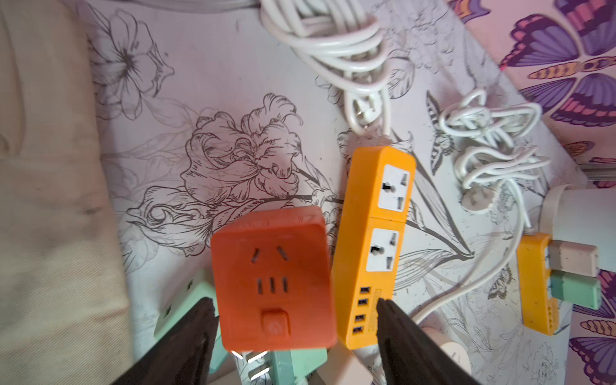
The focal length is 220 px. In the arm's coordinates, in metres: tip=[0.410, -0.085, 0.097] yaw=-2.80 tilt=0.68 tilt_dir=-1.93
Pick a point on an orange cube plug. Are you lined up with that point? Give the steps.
Orange cube plug: at (273, 277)
Spot straight below the gripper: (294, 306)
Error right in the image ≈ -0.009 m
Error up in the image ≈ 0.013 m
Image right, in the arm's axes = (cos(yaw), sin(yaw)) = (cos(-2.80), sin(-2.80)) = (-0.942, -0.335)
Image up, in the arm's axes = (-sin(yaw), cos(yaw)) = (0.335, -0.942)
Move = error right · image right + error up · image up = -0.009 · (-0.942, -0.335) + 0.013 · (0.335, -0.942) = (0.013, -0.009) m
Target = tip + move = (0.410, -0.085) + (0.013, -0.009) = (0.423, -0.094) m
Length of the move = √(0.013² + (-0.009)²) = 0.016 m
Lined up (within 0.02 m)? 0.016 < 0.02, so yes
